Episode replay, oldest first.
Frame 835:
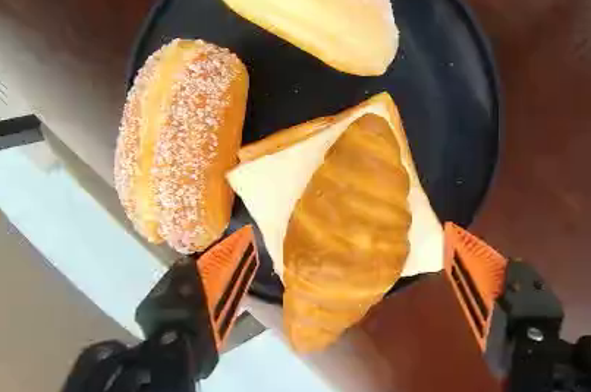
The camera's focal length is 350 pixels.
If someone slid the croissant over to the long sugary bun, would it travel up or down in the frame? Up.
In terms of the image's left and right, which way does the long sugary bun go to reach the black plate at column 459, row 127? Right.
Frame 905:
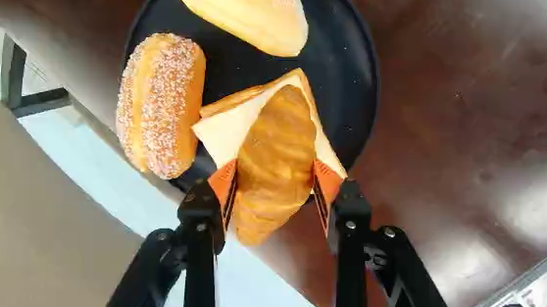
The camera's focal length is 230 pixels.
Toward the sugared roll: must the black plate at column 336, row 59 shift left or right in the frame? Left.
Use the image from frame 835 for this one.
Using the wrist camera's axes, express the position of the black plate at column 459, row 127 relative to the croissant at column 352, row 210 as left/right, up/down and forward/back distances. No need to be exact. Right 7 cm, up 5 cm and forward 6 cm.
